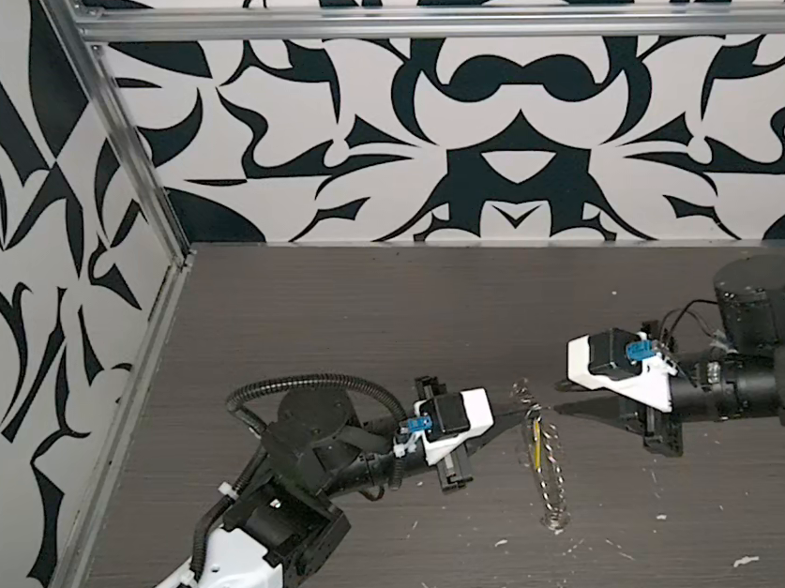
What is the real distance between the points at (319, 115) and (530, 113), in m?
0.319
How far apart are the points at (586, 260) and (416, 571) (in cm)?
61.4
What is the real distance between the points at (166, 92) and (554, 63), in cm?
56.6
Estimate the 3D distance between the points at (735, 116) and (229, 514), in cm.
91.7
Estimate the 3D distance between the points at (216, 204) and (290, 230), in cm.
12.7
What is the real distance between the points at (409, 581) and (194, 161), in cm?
73.0
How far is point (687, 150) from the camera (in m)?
1.138
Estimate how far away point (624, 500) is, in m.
0.939
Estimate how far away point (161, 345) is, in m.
1.135
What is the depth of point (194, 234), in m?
1.260
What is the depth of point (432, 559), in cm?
89.0
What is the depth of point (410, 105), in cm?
107.2
